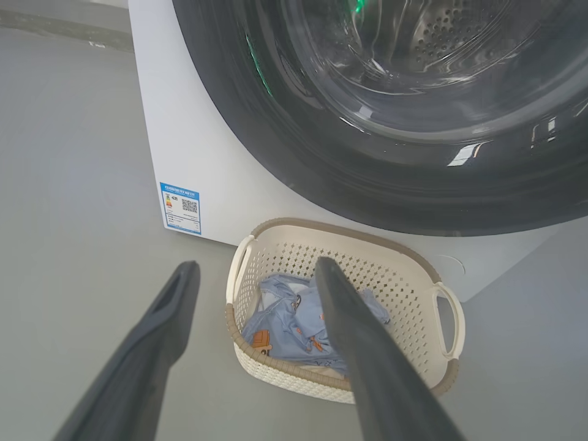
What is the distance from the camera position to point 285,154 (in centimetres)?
34.1

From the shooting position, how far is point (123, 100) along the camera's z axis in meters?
0.783

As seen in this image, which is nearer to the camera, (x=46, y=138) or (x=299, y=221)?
(x=299, y=221)

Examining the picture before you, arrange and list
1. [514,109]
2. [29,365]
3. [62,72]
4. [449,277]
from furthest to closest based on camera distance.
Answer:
[62,72]
[449,277]
[29,365]
[514,109]

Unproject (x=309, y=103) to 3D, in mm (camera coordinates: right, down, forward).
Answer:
(16, -121, 316)

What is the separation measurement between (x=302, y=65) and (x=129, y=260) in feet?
1.357

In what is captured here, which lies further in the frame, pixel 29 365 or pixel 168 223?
pixel 168 223

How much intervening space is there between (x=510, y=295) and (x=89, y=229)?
2.609 ft

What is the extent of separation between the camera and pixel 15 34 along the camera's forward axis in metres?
0.896

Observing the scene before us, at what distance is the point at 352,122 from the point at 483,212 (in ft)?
0.567

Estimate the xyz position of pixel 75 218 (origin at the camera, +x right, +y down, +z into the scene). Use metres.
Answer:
(-0.405, -0.003, 0.524)

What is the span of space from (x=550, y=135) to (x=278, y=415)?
17.21 inches

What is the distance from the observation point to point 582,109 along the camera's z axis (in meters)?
0.271

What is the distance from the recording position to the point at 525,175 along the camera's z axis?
0.316m

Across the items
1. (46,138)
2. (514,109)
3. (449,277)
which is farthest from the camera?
(46,138)

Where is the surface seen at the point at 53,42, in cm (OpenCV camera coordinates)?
(-81.1, -60.4, 91.7)

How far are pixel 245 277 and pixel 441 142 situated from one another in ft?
0.949

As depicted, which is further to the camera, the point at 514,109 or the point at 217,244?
the point at 217,244

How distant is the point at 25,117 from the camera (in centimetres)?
66.3

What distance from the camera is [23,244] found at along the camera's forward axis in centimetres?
47.2

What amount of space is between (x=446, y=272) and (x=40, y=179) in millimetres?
777

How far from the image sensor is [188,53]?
0.302m

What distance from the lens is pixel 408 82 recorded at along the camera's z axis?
338 millimetres
